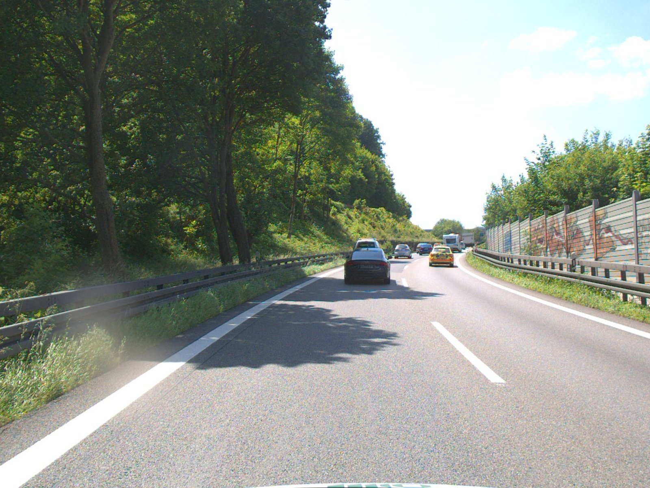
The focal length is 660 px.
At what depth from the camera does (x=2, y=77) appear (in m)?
15.3

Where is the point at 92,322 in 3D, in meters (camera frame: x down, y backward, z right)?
(1.02, -9.01, -3.16)

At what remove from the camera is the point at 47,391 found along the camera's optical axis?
6527mm

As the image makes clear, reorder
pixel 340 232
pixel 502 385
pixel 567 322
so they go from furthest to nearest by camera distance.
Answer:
pixel 340 232, pixel 567 322, pixel 502 385

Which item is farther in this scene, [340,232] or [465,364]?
[340,232]

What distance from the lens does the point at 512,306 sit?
700 inches

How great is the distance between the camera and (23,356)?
23.1ft

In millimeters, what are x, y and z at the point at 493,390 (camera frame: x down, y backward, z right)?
(1529, -7144, 1850)

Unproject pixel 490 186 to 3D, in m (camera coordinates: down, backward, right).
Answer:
(-5.47, -65.56, 16.62)

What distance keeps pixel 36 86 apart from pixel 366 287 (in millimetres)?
13159

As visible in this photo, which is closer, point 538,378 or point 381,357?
point 538,378

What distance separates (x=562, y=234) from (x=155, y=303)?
22.8 m

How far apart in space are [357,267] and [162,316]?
1515cm

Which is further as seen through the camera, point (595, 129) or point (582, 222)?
point (595, 129)

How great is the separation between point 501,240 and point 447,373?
43.7 meters

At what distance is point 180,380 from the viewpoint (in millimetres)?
7380

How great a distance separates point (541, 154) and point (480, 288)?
19.0 m

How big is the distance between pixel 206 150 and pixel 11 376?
27899mm

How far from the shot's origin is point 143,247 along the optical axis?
3782cm

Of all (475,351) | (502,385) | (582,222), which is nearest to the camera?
(502,385)

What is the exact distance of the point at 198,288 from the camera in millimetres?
15562

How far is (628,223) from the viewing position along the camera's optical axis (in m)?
21.3

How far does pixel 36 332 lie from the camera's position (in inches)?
292
